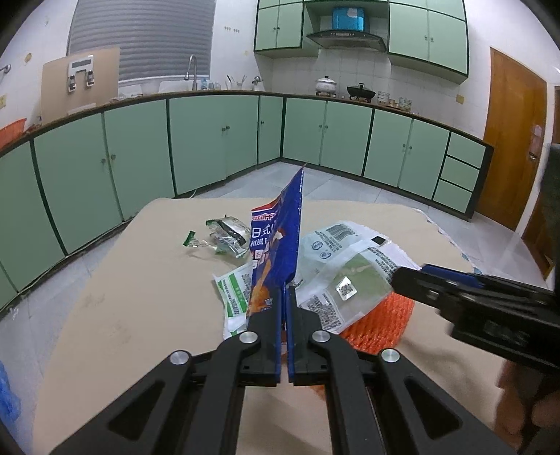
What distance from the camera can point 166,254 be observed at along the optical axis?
25.4cm

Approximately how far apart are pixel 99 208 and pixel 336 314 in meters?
1.341

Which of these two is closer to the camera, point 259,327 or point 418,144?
point 259,327

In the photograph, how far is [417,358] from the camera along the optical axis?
0.487ft

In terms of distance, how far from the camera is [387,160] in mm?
1789

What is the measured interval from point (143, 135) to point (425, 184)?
7.195 ft

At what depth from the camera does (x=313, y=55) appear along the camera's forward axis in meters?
2.024

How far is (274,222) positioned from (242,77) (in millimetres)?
2571

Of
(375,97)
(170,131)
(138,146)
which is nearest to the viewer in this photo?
(138,146)

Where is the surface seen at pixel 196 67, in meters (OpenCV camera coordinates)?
(-0.745, -1.425, 1.496)

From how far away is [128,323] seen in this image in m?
0.163

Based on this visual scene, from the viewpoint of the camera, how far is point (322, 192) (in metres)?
1.735

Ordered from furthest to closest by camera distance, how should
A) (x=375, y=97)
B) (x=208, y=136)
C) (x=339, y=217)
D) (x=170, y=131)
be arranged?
(x=375, y=97) → (x=208, y=136) → (x=170, y=131) → (x=339, y=217)

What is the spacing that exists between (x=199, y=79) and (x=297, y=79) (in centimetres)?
125.7

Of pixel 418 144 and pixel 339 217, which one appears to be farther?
pixel 418 144

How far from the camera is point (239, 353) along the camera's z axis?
0.225 ft

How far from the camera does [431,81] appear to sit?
5.016 ft

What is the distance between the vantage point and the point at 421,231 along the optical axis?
0.331 meters

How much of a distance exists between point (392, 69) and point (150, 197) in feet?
8.409

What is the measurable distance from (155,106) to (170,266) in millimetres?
1254

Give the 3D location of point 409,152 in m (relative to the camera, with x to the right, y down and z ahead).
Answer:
(1.129, -0.665, 1.637)

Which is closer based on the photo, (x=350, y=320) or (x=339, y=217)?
(x=350, y=320)

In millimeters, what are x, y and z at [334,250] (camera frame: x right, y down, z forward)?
(47, 19, 185)
